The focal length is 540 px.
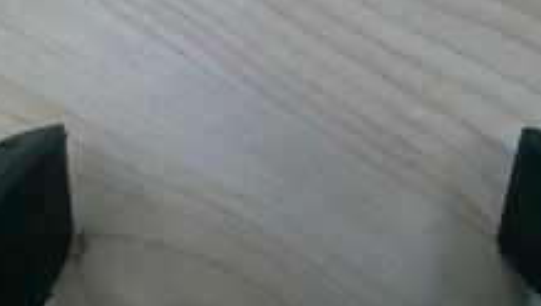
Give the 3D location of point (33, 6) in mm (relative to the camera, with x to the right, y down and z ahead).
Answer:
(-56, -35, 123)

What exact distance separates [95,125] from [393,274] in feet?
0.216

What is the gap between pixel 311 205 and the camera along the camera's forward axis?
0.106 metres

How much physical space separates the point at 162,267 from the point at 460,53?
3.15 inches

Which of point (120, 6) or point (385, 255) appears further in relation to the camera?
point (120, 6)

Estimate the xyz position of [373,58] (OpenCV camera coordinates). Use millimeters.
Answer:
(23, -21, 122)

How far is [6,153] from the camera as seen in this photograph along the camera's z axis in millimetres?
76

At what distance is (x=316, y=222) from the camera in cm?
10.5

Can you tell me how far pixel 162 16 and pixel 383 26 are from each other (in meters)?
0.051

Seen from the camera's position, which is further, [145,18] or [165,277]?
[145,18]

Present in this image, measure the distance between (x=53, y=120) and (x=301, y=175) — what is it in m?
0.053

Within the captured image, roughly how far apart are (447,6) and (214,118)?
6.2 cm

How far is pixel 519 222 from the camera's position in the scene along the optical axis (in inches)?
3.49

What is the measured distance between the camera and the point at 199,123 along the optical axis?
0.369 ft

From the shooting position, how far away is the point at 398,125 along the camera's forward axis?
115 mm

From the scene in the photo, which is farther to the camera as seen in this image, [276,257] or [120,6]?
[120,6]

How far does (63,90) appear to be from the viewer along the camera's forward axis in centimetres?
11.4

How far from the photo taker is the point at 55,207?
0.270 feet

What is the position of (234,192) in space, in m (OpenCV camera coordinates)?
(-0.007, 0.008, 0.106)

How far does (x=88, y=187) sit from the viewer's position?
10.5 cm

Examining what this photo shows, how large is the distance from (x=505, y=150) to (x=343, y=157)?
1.31 inches
